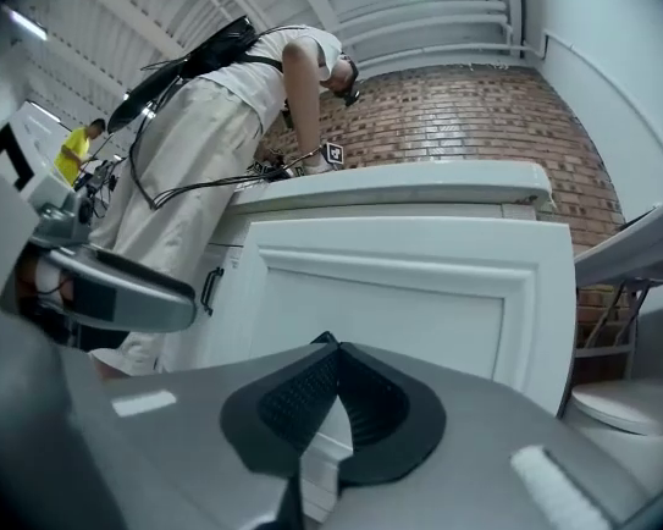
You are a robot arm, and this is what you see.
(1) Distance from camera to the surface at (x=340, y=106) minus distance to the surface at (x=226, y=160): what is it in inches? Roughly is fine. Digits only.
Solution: 32
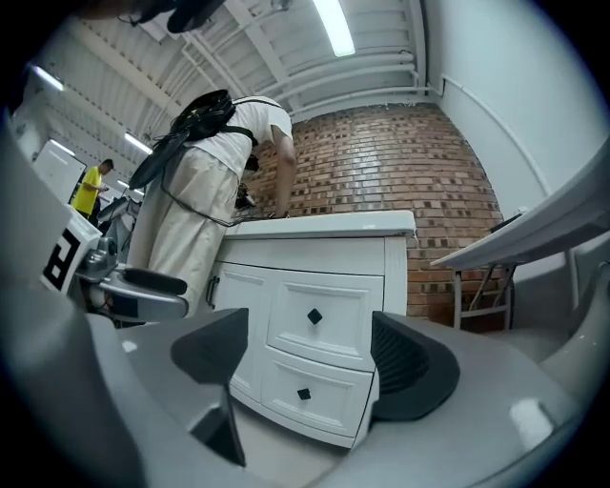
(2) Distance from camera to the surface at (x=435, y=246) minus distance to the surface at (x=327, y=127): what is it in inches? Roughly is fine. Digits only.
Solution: -24
